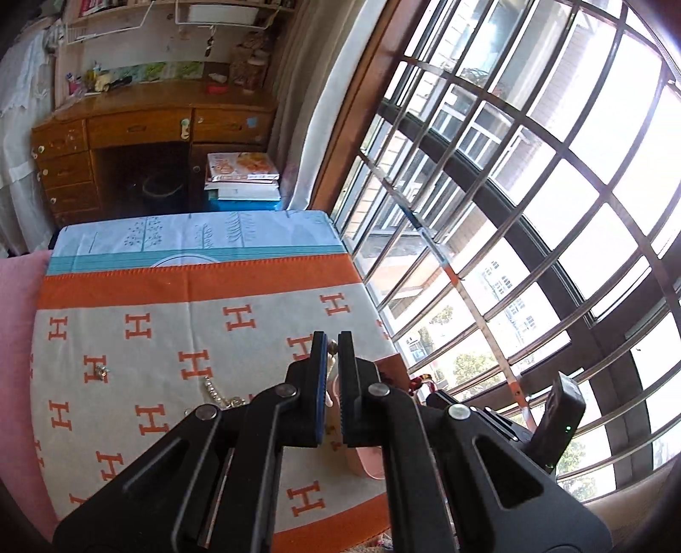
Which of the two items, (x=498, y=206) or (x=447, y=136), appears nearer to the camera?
(x=498, y=206)

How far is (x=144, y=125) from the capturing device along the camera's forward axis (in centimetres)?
72.3

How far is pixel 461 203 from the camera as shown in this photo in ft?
1.807

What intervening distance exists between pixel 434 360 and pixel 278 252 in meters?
0.502

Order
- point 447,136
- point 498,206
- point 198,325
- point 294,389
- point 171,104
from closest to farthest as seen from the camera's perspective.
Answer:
point 294,389
point 198,325
point 498,206
point 447,136
point 171,104

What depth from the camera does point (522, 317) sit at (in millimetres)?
432

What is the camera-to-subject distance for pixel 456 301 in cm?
59.1

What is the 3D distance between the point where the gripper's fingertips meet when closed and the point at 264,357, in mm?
279

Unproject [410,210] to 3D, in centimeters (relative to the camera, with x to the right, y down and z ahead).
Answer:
(21.5, -15.8, 69.8)

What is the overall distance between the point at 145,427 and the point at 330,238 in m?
0.523

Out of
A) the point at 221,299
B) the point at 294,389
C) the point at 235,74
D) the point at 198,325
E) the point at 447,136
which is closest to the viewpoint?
the point at 294,389

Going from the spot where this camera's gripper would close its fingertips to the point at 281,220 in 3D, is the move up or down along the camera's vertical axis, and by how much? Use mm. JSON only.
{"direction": "up", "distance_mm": 139}

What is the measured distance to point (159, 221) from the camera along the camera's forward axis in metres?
0.457

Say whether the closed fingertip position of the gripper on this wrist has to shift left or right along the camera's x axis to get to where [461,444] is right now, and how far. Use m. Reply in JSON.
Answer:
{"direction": "right", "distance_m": 0.034}

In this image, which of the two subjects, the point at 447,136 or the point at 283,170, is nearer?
the point at 447,136

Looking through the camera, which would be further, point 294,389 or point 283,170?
point 283,170

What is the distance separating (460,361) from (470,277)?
0.217 metres

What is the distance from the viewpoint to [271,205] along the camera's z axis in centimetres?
93.7

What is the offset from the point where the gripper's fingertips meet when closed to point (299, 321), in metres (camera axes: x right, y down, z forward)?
(-0.058, 0.057, 0.299)

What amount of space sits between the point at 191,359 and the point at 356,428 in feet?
1.134

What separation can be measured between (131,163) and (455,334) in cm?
142.3

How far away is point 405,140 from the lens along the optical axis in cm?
71.4

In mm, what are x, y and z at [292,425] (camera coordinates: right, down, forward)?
(-12, 48, 68)

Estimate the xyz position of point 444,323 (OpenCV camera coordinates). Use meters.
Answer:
(0.292, 0.150, 0.640)

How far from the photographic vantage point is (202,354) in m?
0.335

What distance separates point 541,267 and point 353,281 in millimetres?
389

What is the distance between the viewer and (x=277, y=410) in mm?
69
